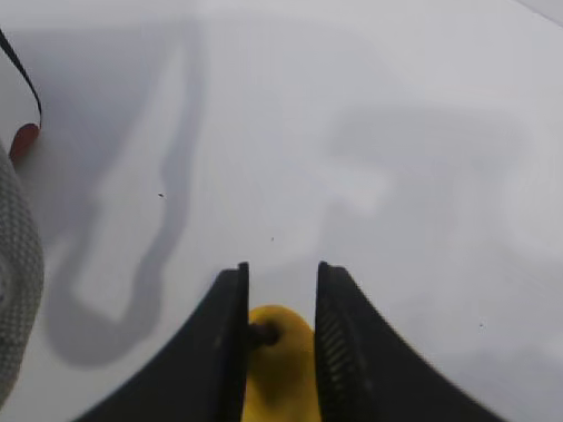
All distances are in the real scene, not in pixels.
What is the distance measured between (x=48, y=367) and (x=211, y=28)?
0.675 ft

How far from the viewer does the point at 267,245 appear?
252 mm

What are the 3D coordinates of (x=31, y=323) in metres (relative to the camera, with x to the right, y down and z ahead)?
(-0.067, 0.030, 0.149)

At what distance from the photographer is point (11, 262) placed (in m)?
0.139

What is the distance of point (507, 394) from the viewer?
0.229m

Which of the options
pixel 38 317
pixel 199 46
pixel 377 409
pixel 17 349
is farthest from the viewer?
pixel 199 46

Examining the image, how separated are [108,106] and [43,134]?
34 millimetres

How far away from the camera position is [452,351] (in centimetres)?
23.6

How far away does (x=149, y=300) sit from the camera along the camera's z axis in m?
0.235

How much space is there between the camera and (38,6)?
0.314 meters

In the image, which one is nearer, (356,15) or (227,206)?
(227,206)

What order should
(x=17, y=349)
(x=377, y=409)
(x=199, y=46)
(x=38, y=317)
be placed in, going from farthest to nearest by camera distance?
(x=199, y=46)
(x=38, y=317)
(x=17, y=349)
(x=377, y=409)

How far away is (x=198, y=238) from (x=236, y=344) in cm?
15.4

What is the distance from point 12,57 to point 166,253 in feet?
0.346

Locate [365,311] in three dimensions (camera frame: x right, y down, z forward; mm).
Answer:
(15, 18, 97)

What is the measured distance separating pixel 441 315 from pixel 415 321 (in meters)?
0.012

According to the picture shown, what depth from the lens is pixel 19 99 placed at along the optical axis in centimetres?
23.6

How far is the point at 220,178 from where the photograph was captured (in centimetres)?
26.7

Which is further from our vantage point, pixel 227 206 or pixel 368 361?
pixel 227 206

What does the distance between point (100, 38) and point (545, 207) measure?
0.256 meters

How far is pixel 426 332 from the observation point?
239 millimetres

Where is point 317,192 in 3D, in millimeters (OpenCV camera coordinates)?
(18, -9, 270)

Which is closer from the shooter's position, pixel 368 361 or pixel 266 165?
pixel 368 361
